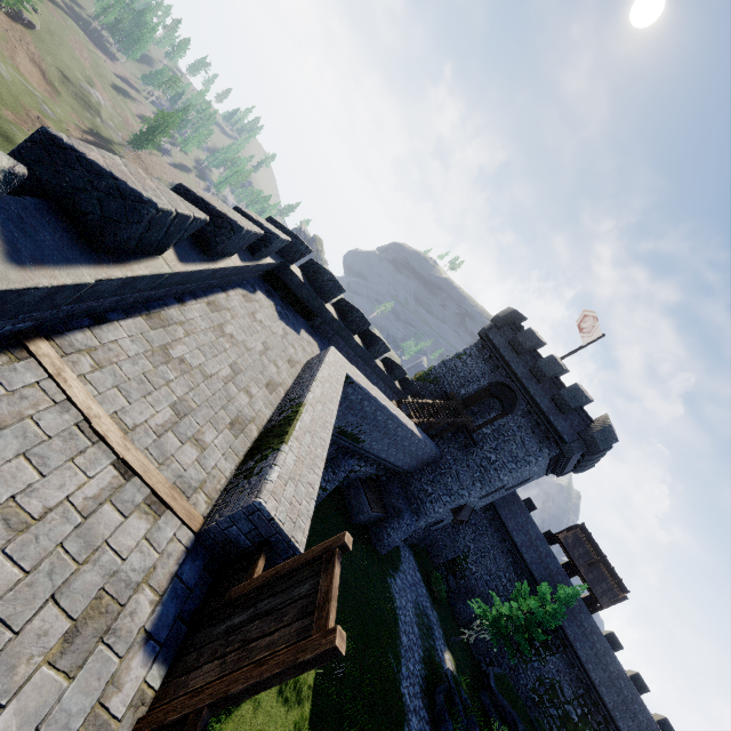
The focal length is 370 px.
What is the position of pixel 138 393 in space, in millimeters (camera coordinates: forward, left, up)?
(4992, 3097, -382)

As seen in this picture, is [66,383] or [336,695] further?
[336,695]

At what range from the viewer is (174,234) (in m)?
4.90

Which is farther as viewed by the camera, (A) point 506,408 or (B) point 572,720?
(B) point 572,720

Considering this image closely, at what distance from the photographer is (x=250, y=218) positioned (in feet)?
30.3

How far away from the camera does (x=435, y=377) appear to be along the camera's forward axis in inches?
1140

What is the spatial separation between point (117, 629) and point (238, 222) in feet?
19.7

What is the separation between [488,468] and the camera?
25.0m

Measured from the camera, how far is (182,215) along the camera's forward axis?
447 cm

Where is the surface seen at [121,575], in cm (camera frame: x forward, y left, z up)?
(357, 238, -205)

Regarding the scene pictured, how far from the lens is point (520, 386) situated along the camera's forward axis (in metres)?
25.9

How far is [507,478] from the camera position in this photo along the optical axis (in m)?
24.7

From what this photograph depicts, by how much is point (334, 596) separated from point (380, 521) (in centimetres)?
2416

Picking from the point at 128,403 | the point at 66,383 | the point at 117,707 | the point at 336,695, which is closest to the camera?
the point at 117,707

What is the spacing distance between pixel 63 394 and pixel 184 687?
10.3 feet

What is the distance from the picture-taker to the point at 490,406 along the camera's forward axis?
34438mm

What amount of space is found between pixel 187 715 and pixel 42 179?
5203 millimetres

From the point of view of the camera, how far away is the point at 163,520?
431 centimetres

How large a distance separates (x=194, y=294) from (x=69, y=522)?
18.1 feet

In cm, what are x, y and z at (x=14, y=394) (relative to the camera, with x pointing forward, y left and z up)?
(358, 344, -29)

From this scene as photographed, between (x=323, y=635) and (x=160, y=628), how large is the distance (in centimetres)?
199

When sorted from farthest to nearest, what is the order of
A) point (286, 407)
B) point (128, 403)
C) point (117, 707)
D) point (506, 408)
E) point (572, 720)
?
1. point (572, 720)
2. point (506, 408)
3. point (286, 407)
4. point (128, 403)
5. point (117, 707)
